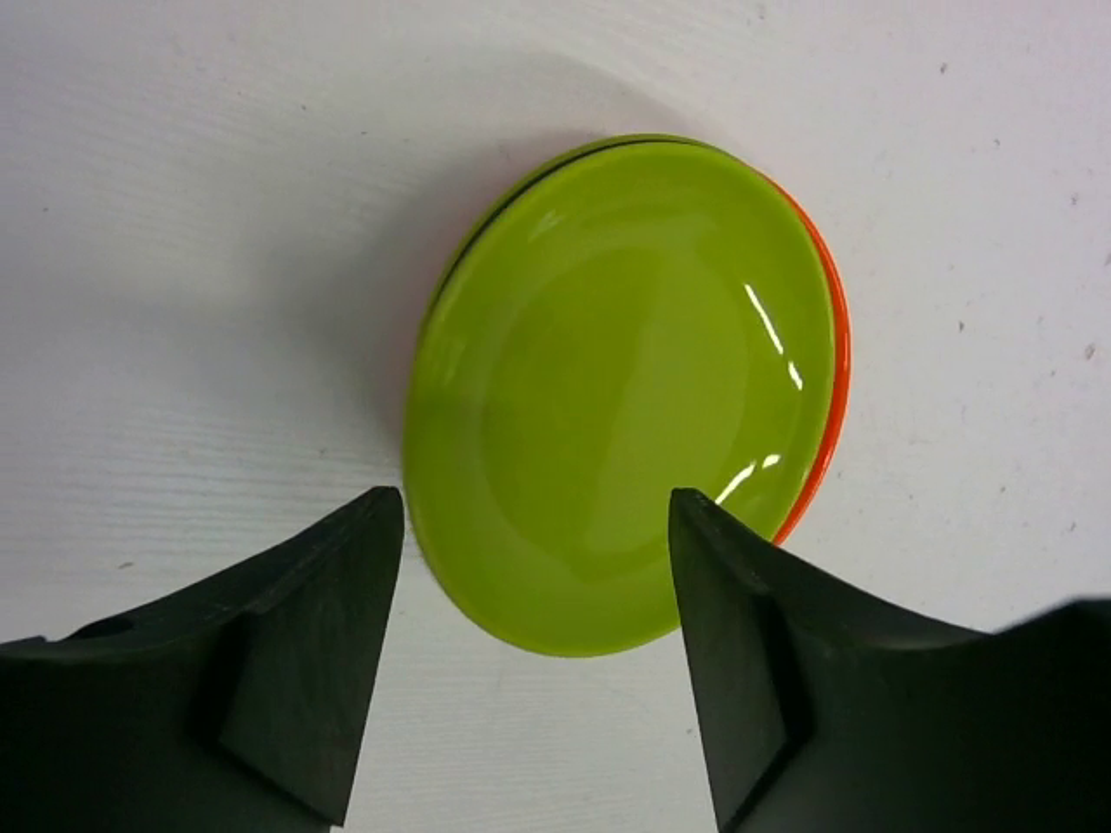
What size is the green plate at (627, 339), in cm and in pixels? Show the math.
Real size ≈ 16.2 cm
Opposite edges: (558, 652), (680, 142)
Apparent size = √((680 - 558)² + (652 - 142)²) = 524 px
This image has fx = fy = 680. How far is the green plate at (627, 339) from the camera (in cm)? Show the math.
Depth = focal length × real size / apparent size = 680 × 16.2 / 524 = 21.0 cm
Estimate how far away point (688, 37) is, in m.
0.219
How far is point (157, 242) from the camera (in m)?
0.183
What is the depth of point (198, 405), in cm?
19.8
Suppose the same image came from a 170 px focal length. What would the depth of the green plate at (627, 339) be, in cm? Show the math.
Depth = focal length × real size / apparent size = 170 × 16.2 / 524 = 5.3 cm
